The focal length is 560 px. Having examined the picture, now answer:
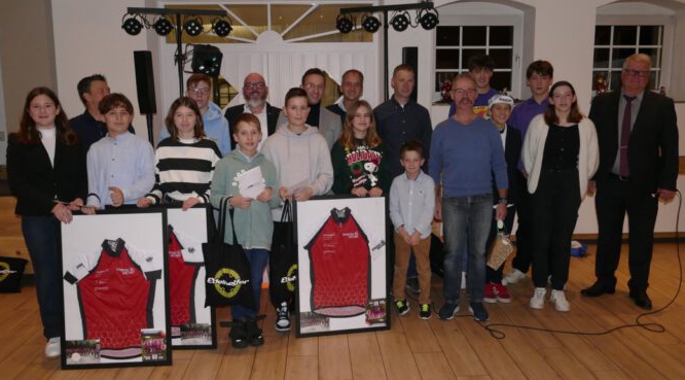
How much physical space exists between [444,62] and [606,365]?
3685 millimetres

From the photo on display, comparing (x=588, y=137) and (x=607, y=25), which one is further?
(x=607, y=25)

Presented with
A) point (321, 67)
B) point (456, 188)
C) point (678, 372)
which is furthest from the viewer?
point (321, 67)

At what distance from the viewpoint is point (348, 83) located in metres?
4.25

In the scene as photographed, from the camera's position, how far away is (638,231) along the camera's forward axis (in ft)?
13.4

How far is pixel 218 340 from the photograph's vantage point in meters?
3.50

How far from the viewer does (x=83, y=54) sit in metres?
5.32

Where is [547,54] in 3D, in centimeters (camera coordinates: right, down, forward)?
(205, -136, 563)

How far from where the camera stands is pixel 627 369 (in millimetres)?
3070

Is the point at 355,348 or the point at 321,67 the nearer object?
the point at 355,348

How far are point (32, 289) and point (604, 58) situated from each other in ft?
19.7

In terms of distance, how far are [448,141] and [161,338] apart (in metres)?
2.10

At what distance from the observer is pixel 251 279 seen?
3262 mm

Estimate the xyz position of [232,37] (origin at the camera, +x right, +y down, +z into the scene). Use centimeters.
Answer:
(-110, -152, 564)

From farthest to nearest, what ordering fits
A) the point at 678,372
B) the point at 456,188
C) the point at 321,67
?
1. the point at 321,67
2. the point at 456,188
3. the point at 678,372

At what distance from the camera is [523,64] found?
590 centimetres

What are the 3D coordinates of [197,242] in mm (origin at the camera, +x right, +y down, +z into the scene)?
(-836, 304, 3256)

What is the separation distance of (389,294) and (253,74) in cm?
188

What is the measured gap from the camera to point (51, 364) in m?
3.21

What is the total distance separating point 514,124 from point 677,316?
1.76 meters

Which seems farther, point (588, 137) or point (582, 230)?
point (582, 230)

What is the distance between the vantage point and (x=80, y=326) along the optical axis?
3120mm

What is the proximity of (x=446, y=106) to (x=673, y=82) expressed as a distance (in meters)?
2.59
